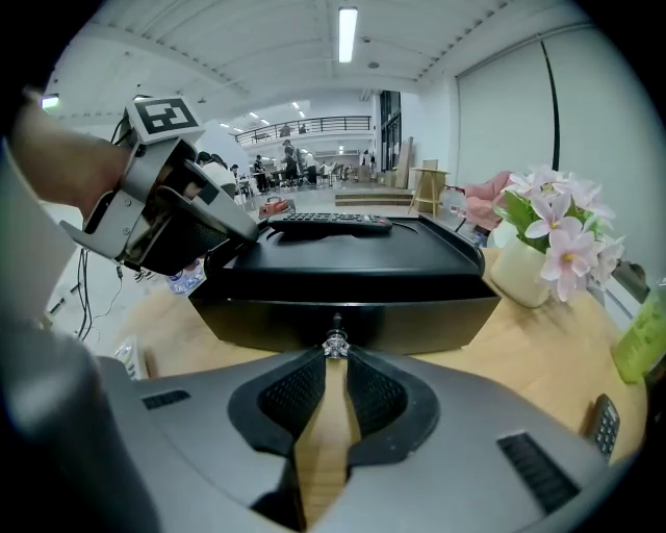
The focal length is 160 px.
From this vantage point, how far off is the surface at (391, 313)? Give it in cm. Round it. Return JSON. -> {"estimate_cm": 11}
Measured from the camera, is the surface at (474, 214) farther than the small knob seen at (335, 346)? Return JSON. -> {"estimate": true}
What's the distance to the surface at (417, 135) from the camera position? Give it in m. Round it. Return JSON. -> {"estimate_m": 2.69}
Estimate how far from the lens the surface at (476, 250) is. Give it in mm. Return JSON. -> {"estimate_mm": 118}
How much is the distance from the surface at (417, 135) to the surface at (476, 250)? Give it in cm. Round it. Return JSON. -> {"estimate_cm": 434}
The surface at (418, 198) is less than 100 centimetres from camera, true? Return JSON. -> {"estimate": false}
